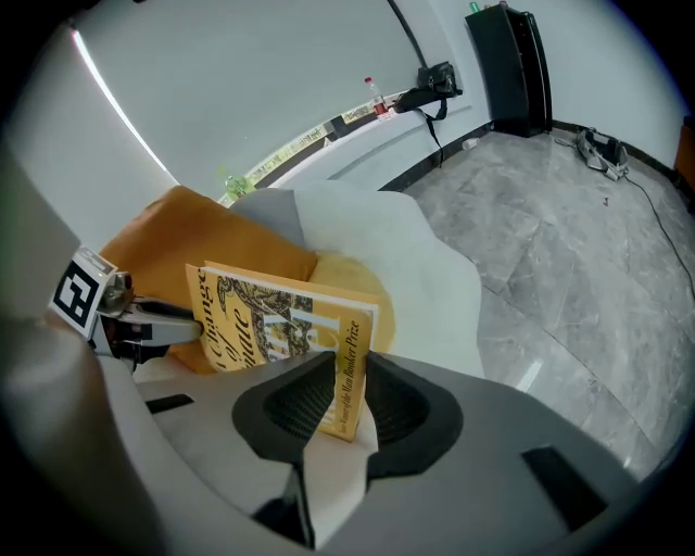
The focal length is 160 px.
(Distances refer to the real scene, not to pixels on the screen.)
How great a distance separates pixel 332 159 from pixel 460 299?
2.217ft

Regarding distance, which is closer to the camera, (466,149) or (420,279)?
(420,279)

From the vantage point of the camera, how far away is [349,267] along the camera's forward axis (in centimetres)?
35.0

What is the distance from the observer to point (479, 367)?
0.18 m

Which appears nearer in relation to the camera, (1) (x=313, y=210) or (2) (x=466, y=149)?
(1) (x=313, y=210)

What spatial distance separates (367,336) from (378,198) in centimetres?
37.7

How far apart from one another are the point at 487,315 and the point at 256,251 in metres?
0.58

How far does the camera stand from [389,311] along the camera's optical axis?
265mm

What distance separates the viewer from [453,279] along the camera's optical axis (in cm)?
25.4

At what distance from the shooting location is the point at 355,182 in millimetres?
707

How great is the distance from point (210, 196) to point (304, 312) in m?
0.88

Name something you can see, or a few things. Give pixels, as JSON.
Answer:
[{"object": "book", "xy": [277, 326]}]

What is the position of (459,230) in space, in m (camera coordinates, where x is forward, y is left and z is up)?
(0.531, -0.408, 0.155)

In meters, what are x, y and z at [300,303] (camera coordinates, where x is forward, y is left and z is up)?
(0.107, 0.032, -0.020)

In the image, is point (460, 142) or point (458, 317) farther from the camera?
point (460, 142)

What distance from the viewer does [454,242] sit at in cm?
51.4

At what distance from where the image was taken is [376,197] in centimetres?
39.7

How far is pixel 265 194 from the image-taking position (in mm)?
472
